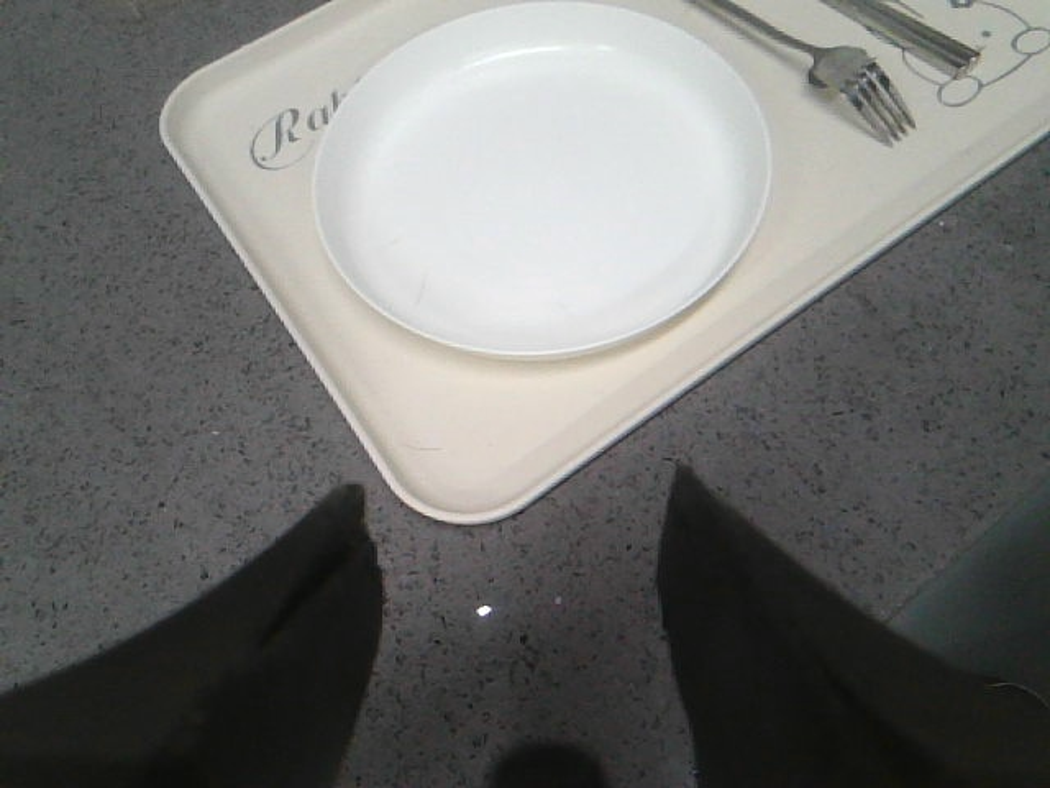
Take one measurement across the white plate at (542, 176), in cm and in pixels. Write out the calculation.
Real span ~ 18.1 cm
Edges: (315, 179), (768, 179)
Span in the image = 768 - 315 = 453 px
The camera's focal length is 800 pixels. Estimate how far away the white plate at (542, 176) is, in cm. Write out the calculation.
Distance = focal length * real span / span in the image = 800 * 18.1 / 453 = 32.0 cm
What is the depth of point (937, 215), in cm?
31.6
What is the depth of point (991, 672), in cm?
23.5
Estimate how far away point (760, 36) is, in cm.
37.1
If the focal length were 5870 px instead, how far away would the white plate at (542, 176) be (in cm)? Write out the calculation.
Distance = focal length * real span / span in the image = 5870 * 18.1 / 453 = 234.5 cm
